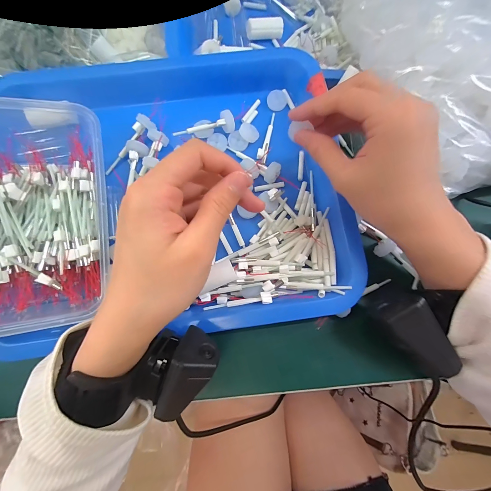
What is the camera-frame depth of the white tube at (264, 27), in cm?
28.1
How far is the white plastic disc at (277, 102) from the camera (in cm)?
25.6
